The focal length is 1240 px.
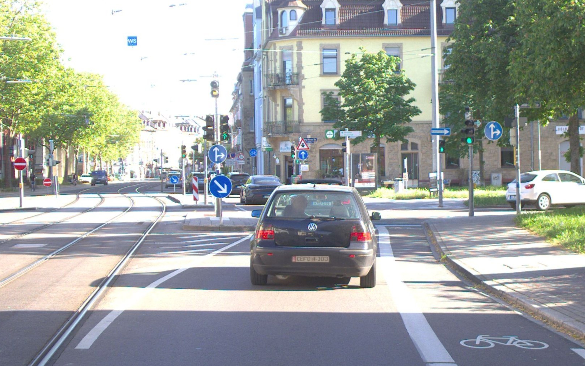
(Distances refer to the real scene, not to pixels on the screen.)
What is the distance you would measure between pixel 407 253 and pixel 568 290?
863 centimetres

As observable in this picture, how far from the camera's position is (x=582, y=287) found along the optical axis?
1583 centimetres

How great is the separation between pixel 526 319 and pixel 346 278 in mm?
3075

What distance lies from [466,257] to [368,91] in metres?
56.7

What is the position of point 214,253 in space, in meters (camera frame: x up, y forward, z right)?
(-1.30, 22.99, -1.45)

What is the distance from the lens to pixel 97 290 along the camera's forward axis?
16.0 m

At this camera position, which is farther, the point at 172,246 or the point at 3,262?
the point at 172,246

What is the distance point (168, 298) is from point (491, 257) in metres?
8.14

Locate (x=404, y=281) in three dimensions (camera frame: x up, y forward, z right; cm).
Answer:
(-143, 1819, 165)

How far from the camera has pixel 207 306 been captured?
560 inches

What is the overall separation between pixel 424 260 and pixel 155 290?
731 centimetres

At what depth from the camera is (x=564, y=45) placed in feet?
80.3

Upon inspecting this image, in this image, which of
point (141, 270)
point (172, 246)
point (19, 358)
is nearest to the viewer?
point (19, 358)

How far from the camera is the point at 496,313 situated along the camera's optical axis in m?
13.8

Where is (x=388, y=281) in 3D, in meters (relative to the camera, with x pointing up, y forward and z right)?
(-1.43, 18.12, 1.41)

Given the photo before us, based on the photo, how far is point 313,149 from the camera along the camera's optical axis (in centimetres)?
7575

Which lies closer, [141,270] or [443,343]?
[443,343]

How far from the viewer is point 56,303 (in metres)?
14.5

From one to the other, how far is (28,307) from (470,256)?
33.6ft

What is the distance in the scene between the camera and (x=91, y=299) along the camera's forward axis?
1490 centimetres

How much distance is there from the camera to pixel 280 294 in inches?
621

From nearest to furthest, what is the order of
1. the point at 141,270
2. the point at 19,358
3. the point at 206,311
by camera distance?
the point at 19,358, the point at 206,311, the point at 141,270
